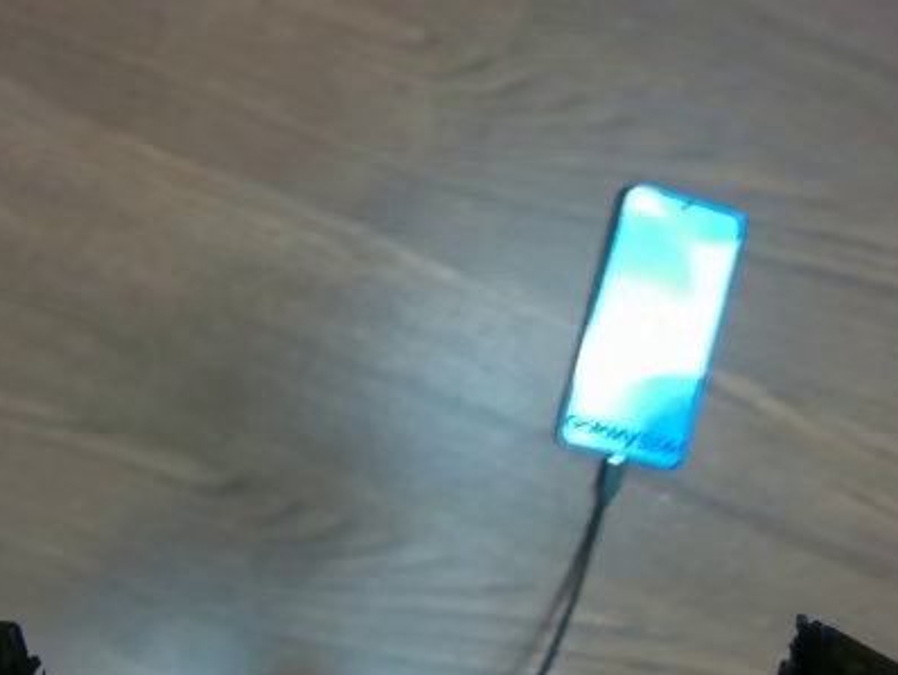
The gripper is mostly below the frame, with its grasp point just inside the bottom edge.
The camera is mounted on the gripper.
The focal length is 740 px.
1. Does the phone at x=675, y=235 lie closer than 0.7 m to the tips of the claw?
Yes.
